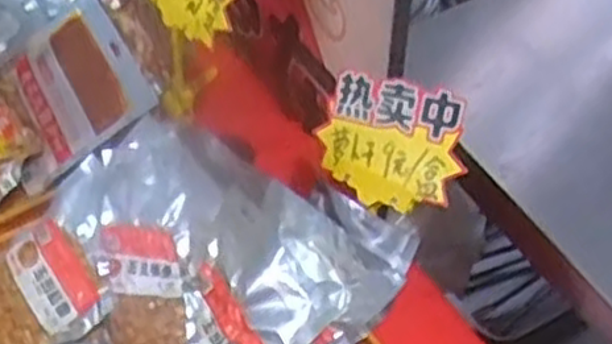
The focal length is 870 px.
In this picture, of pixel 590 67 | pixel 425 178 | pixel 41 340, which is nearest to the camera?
pixel 425 178

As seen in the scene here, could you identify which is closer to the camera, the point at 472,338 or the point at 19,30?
the point at 472,338

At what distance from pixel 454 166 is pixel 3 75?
53.7cm

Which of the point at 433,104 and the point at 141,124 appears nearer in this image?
the point at 433,104

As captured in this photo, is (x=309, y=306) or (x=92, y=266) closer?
(x=309, y=306)

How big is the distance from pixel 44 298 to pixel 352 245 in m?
0.297

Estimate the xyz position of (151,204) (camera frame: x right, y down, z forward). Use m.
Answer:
(-0.134, 0.029, 0.760)

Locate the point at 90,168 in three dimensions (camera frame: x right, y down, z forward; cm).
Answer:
(-21.0, -0.3, 86.2)

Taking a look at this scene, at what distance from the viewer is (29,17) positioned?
1.021 m

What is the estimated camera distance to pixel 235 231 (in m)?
0.785

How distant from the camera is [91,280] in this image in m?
0.825

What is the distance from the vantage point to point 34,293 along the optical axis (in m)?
0.825

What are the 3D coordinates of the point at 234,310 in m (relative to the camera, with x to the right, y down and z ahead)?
(-0.064, 0.124, 0.770)

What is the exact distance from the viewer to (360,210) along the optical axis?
0.762m

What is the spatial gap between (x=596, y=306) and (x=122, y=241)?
0.437 metres

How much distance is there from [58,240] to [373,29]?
1.199ft

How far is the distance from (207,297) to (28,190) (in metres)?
0.268

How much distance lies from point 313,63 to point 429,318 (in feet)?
1.043

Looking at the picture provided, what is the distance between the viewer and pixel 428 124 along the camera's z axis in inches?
28.72

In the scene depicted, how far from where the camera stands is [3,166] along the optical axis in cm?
92.0

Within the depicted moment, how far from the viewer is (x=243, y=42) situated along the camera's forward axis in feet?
3.691

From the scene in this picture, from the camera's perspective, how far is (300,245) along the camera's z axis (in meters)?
0.787

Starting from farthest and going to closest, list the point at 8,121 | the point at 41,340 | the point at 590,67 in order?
1. the point at 590,67
2. the point at 8,121
3. the point at 41,340
